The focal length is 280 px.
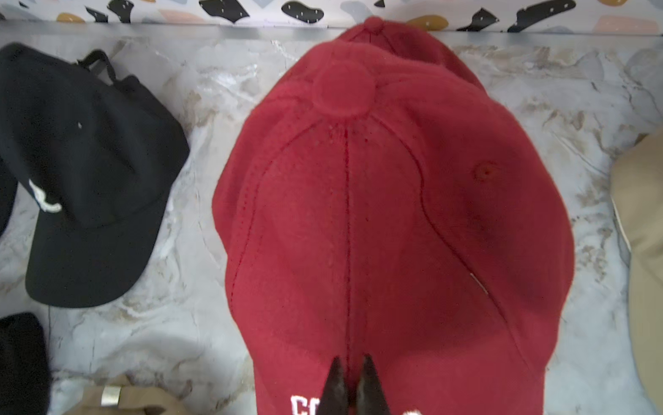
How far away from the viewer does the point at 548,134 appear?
247 millimetres

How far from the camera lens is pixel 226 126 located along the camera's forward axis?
33.2 centimetres

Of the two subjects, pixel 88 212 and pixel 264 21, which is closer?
pixel 88 212

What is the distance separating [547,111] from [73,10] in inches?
24.06

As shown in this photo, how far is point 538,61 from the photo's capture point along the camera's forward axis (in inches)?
10.21

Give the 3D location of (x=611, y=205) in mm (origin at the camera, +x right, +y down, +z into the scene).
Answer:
(243, -1, 226)

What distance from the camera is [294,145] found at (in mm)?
96

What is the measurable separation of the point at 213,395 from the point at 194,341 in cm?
5.3

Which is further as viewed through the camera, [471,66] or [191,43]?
[191,43]

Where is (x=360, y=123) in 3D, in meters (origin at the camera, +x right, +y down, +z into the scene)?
(0.010, -0.025, 0.092)

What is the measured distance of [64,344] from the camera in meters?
0.339

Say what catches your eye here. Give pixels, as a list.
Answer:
- red caps [391,221]

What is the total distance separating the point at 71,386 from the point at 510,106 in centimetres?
53.2

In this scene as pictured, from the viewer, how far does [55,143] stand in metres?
0.275

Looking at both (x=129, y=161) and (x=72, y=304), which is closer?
(x=129, y=161)

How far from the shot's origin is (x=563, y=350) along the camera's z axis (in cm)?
21.9

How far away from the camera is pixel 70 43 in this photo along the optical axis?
414 millimetres

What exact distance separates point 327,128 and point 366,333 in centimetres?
6.3
